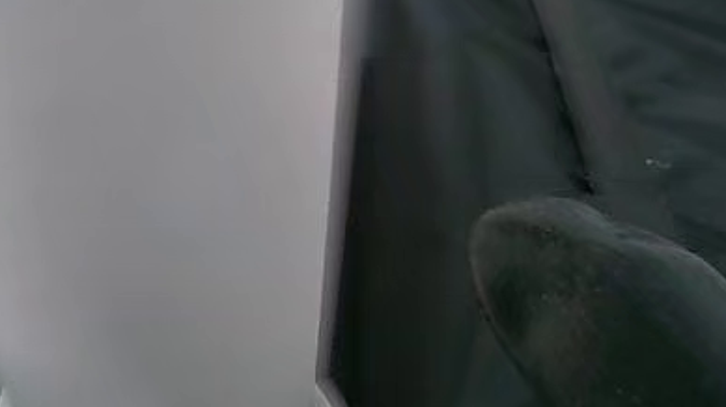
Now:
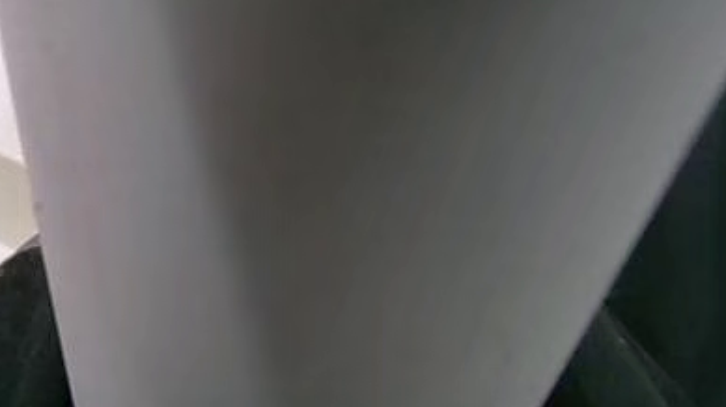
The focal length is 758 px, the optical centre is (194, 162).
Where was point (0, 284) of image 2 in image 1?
on the gripper
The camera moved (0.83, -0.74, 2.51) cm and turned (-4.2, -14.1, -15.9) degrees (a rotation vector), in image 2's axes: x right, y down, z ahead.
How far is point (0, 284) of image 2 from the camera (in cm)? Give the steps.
Match in image 1: it moves with the camera, so can't triangulate
Estimated depth ~ 6.9 cm
